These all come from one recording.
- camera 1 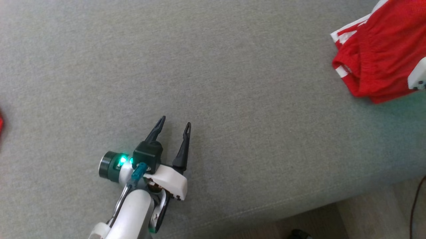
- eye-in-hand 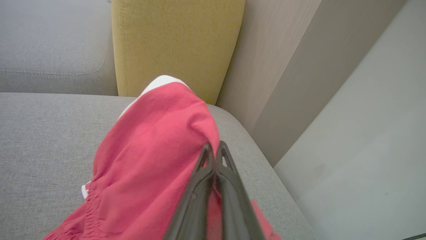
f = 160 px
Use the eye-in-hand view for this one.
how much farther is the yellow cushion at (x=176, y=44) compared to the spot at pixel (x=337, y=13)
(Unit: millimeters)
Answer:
98 mm
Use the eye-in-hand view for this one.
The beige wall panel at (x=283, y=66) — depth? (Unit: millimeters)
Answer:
341 mm
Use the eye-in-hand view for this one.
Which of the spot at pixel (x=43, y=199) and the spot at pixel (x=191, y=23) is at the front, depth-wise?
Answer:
the spot at pixel (x=43, y=199)
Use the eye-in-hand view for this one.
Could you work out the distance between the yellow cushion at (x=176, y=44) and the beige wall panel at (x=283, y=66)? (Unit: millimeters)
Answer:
248 mm
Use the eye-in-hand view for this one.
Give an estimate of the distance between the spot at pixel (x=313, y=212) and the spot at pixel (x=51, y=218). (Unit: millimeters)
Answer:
620 mm
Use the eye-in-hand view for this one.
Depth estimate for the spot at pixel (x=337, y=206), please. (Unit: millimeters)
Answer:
449 mm
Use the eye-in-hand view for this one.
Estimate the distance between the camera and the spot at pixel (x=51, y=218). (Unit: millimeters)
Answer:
154 mm
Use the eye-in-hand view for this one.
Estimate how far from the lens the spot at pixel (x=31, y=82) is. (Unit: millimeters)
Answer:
375 mm
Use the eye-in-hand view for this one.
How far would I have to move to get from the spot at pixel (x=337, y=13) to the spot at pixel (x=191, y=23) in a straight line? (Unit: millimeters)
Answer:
289 mm
